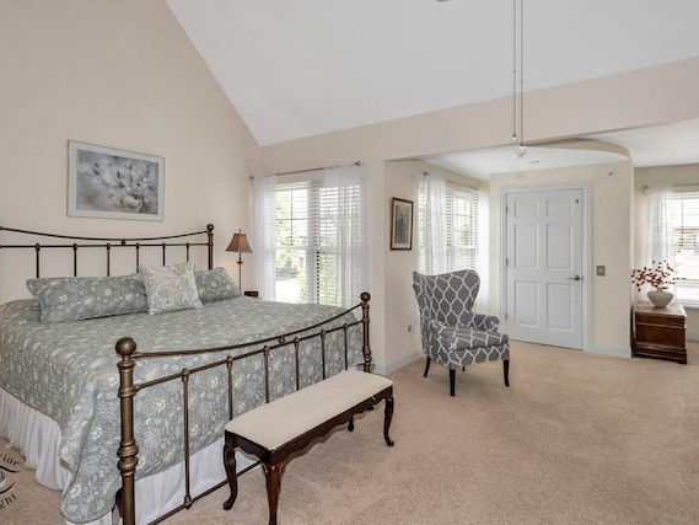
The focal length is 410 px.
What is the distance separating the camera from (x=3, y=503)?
219cm

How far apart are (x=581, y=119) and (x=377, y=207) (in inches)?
77.6

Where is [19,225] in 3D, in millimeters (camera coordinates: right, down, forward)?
(-2674, -297, 3299)

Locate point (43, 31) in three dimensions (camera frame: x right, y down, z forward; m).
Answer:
(-2.55, -1.92, 3.40)

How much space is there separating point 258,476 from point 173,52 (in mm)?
4178

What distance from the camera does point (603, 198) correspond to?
518cm

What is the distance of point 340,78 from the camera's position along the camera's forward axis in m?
4.08

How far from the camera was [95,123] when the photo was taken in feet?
12.2

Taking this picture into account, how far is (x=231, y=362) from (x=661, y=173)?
6.38 m

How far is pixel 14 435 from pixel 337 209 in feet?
10.9

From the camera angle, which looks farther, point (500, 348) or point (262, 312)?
point (500, 348)

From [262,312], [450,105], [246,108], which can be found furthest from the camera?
[246,108]

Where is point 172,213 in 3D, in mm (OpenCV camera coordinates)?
(-1892, -524, 4387)

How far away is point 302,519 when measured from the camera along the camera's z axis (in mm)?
2094

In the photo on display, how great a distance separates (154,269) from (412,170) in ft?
9.74

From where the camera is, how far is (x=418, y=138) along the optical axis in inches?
162

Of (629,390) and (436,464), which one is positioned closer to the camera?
(436,464)

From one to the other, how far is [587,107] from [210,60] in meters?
3.83

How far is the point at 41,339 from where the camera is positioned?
2382 millimetres

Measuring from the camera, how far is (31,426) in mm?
2421

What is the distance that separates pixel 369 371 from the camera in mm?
3251

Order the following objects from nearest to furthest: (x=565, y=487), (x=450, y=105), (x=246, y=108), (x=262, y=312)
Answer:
1. (x=565, y=487)
2. (x=262, y=312)
3. (x=450, y=105)
4. (x=246, y=108)

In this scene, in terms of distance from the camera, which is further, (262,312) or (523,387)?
(523,387)
